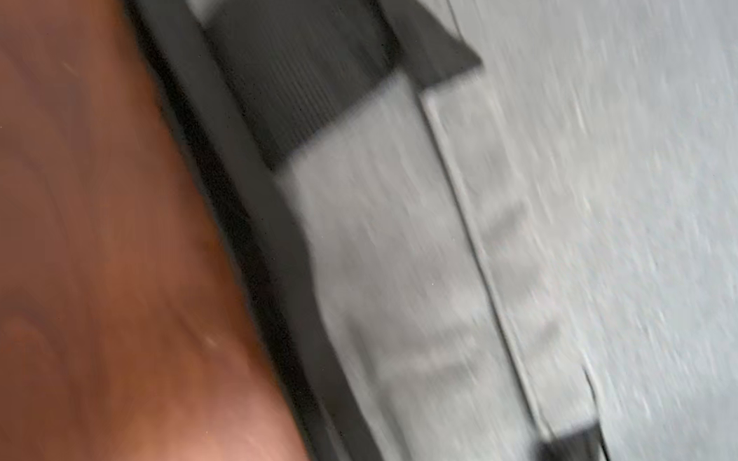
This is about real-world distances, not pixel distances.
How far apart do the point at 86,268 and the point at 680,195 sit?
0.210m

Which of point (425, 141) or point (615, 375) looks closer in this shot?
point (425, 141)

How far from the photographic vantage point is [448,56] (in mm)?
138

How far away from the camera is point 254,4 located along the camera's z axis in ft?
0.424

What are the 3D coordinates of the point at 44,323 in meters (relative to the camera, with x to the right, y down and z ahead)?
(-0.079, 0.021, 0.126)

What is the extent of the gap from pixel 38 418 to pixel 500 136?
142mm

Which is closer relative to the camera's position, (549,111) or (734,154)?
(549,111)

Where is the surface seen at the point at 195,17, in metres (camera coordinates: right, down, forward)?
(-0.046, -0.054, 0.133)

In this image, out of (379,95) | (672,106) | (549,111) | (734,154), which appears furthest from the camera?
(734,154)

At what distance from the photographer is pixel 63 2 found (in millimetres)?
131

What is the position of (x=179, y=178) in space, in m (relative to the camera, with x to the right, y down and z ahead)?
(-0.052, -0.014, 0.138)

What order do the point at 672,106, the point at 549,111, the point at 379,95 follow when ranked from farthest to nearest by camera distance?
1. the point at 672,106
2. the point at 549,111
3. the point at 379,95

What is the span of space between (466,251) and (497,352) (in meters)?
0.031

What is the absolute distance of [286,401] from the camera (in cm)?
14.7

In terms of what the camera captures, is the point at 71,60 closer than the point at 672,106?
Yes

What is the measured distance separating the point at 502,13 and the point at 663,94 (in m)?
0.086

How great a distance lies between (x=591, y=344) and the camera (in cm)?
15.7

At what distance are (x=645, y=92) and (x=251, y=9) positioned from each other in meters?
0.150

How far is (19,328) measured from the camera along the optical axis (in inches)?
4.88

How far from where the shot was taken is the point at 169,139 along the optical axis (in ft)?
0.454

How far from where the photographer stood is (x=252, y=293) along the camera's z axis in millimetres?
144

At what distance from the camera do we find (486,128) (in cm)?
14.3

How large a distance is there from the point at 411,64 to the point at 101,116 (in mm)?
84
